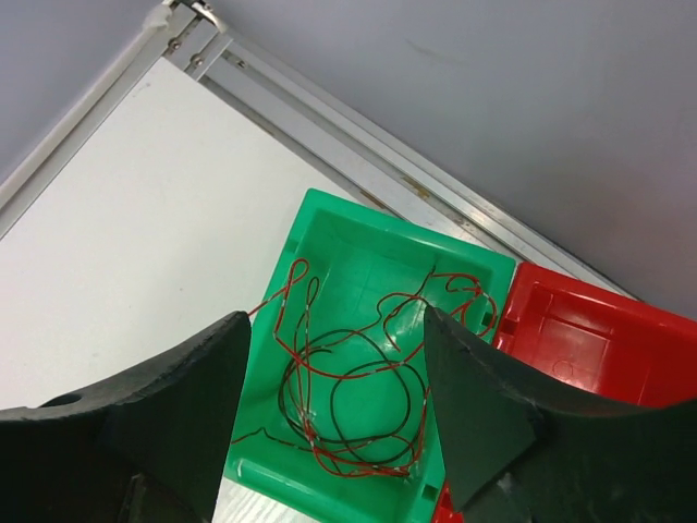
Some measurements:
Assess if the spot at (76, 203) is at a larger distance from the camera than the spot at (582, 381). Write 1 for yes and 0 for no. 1
Depth to the spot at (508, 146), please. Use cm. 27.6
How far away from the viewer does the spot at (120, 117) sit (cm)? 36.3
